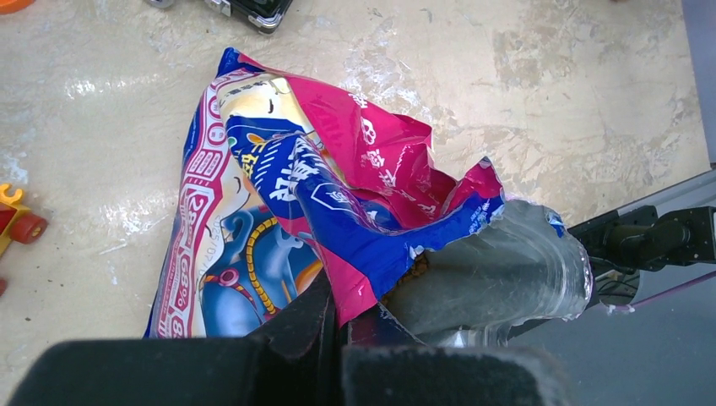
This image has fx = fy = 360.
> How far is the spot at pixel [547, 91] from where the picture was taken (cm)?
52.0 cm
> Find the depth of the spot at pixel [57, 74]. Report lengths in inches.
13.6 in
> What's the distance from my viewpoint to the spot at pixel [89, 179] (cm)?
35.4 cm
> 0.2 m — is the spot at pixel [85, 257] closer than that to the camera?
no
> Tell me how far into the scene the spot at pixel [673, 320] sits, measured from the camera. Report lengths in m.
0.597 m
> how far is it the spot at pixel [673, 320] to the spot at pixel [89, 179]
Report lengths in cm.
85.2 cm
